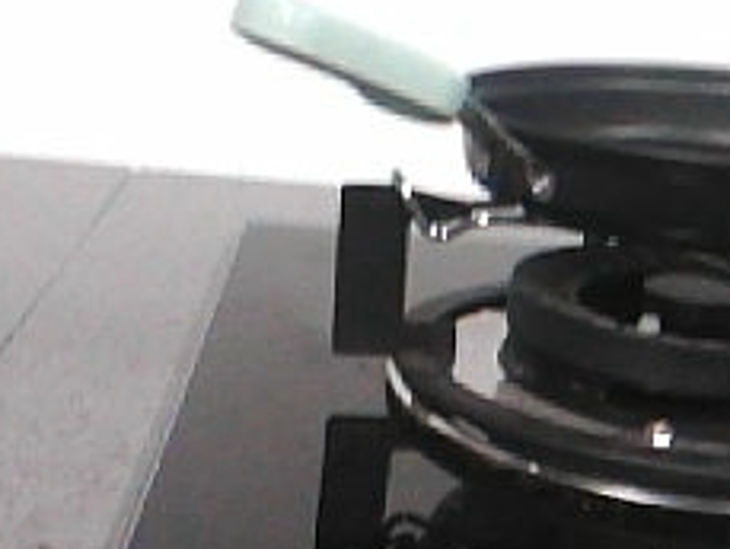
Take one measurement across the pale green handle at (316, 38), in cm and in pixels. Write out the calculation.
Real size ~ 6.0 cm
Endpoints: (237, 2), (462, 106)
Size in the image = sqrt((462 - 237)**2 + (106 - 2)**2) = 248 px
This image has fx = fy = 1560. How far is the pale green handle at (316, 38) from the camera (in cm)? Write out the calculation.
Depth = focal length * real size / size in the image = 1560 * 6.0 / 248 = 37.7 cm
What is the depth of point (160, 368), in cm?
48.0
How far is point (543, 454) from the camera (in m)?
0.405
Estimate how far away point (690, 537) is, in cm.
38.4
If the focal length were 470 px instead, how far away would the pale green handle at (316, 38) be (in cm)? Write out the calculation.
Depth = focal length * real size / size in the image = 470 * 6.0 / 248 = 11.4 cm
